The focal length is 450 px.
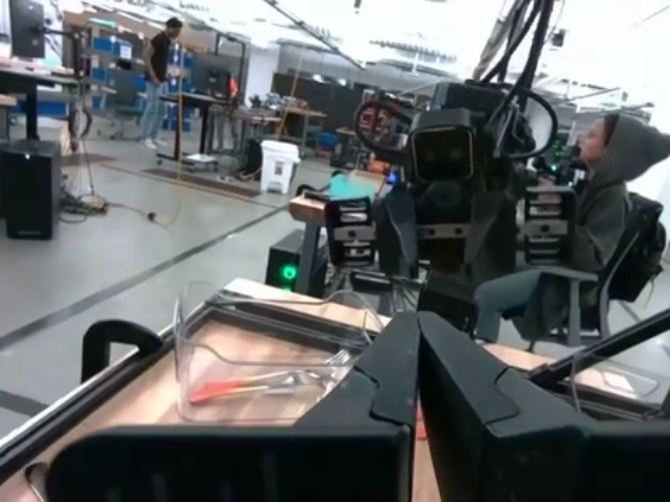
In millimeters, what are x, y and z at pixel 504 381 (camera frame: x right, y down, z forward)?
(26, 20, 67)

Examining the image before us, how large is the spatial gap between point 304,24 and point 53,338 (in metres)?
4.260

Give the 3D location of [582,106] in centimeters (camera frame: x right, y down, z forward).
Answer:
(268.7, -156.8, 465.6)

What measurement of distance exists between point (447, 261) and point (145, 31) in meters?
6.153

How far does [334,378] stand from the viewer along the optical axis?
629 mm

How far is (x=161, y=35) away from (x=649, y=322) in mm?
5828

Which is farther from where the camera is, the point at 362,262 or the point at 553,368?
the point at 553,368

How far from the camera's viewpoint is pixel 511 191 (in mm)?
310

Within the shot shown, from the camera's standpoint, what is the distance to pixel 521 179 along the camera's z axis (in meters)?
0.320

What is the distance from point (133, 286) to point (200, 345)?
2439mm

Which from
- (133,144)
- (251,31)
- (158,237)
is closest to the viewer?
(158,237)

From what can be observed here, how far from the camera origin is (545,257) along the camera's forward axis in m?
0.319

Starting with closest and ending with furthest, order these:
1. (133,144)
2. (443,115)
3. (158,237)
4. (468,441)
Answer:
(468,441), (443,115), (158,237), (133,144)

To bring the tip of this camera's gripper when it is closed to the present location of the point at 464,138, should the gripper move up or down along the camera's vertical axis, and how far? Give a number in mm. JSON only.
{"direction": "up", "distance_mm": 101}

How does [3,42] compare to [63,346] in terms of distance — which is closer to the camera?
[63,346]

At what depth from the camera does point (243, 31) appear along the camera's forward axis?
5439 mm

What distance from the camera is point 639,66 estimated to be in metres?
4.357

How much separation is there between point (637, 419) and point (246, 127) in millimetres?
5689

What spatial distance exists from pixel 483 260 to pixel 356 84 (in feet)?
17.315

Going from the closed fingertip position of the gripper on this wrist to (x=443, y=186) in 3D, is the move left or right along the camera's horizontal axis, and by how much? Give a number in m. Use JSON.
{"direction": "right", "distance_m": 0.062}

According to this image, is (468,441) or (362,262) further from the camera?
(362,262)

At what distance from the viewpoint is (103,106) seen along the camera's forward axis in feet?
19.471

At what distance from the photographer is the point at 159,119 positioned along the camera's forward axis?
19.304 ft

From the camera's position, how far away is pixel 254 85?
5.594 meters

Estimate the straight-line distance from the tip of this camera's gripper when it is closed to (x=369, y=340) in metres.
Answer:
0.632

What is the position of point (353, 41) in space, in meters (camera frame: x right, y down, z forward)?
(0.223, -2.363, 5.091)

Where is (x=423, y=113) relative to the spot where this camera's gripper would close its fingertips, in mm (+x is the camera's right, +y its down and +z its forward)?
(49, -127, 238)
